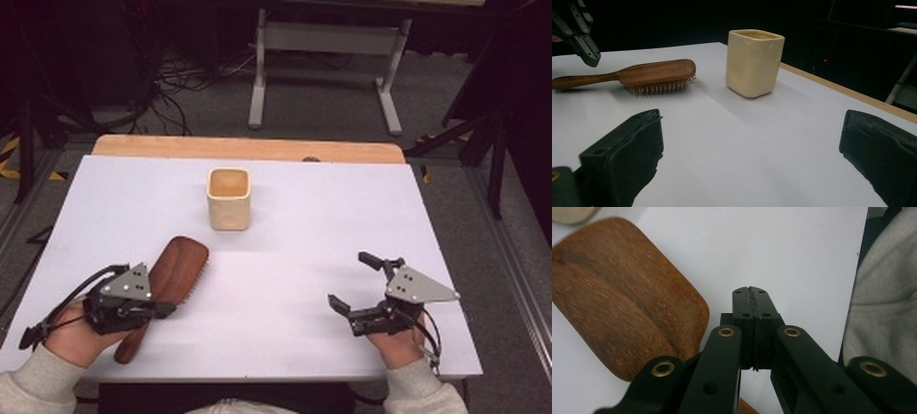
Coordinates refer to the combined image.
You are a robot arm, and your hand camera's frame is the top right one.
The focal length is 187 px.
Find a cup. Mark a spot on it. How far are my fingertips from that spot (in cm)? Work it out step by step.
Where the fingertips would meet: pixel (748, 117), depth ≈ 11.2 cm
Cup: pixel (752, 62), depth ≈ 31.1 cm
Forward = object depth - fingertip depth = 31.1 - 11.2 = 19.9 cm
Right of the fingertips ≈ 2.3 cm
Down from the fingertips ≈ -7.7 cm
Total distance = sqrt(forward^2 + right^2 + down^2) = sqrt(19.9^2 + 2.3^2 + (-7.7)^2) = 21.5 cm
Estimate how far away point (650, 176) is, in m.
0.076
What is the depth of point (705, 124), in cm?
27.4
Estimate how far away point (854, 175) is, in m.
0.213
